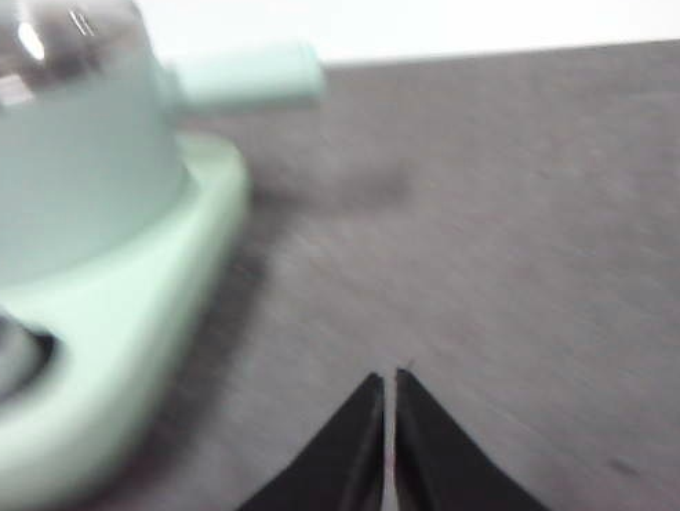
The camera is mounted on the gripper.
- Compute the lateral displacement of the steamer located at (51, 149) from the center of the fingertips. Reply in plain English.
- For the fingers to line up with the steamer located at (51, 149), the hand should shift 14.1 cm to the left.
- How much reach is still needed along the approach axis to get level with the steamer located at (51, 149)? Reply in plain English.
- In the gripper's forward direction, the gap from the tips to the steamer located at (51, 149) measures 15.5 cm.
